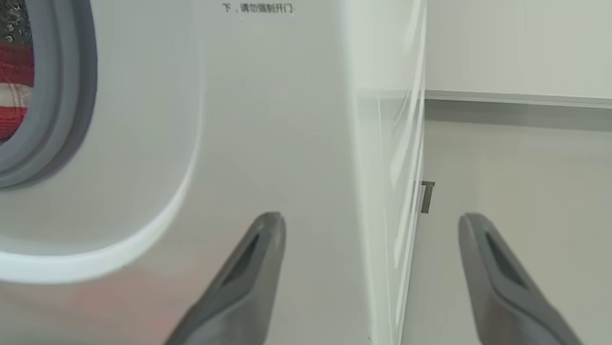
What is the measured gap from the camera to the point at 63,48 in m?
0.231

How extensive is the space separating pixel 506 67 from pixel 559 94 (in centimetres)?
10.4

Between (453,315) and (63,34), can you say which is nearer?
(63,34)

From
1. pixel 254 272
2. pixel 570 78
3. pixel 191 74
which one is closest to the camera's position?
pixel 254 272

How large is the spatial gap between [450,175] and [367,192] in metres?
0.526

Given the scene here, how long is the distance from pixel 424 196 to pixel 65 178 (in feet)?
1.678

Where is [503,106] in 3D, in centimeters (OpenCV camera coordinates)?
(38.9, -13.3, 86.2)

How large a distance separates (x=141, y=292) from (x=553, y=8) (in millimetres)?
659

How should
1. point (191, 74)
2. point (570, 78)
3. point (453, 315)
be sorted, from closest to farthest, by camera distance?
point (191, 74) < point (453, 315) < point (570, 78)

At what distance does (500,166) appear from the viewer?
71.8 centimetres

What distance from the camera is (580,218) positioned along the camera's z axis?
0.597 m

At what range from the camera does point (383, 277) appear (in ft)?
0.985

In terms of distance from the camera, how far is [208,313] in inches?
3.08

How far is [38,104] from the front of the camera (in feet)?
0.841

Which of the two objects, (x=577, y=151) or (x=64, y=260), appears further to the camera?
(x=577, y=151)

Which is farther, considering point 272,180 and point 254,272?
point 272,180

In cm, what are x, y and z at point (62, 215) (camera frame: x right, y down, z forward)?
(-16.2, 2.9, 31.4)

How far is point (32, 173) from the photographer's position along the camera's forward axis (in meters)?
0.293

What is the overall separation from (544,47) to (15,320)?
29.46 inches

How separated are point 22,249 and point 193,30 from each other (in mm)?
253

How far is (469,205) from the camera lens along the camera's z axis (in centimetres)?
64.9

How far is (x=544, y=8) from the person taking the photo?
0.644 m

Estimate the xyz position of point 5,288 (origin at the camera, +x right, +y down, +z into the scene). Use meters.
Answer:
(-0.230, 0.089, 0.357)
